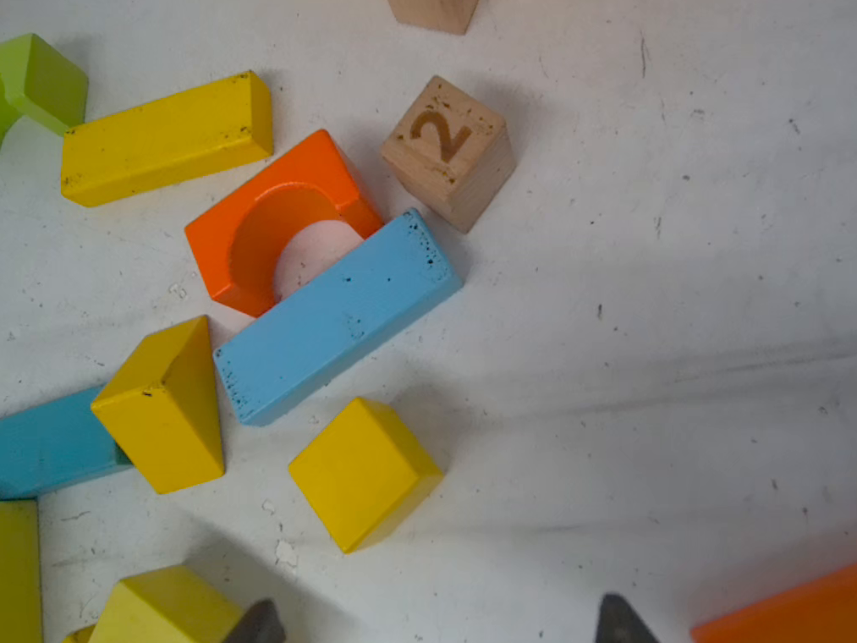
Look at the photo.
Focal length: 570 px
<question>After a 180-degree roll of the camera about its lens axis, is the yellow block at pixel (195, 133) pictured to the left or right of the yellow cube at pixel (364, 475)?
(A) right (B) left</question>
<answer>A</answer>
<question>Seen from the reverse side of a transparent slide of this photo, which side of the yellow block at pixel (195, 133) is the blue bar at pixel (335, 320) on: right or left?
(A) left (B) right</question>
<answer>A</answer>
<question>With a gradient filter shading the lower part of the frame, which of the blue bar at pixel (335, 320) or the yellow block at pixel (195, 133) receives heavier shading?
(A) the yellow block (B) the blue bar</question>
<answer>B</answer>
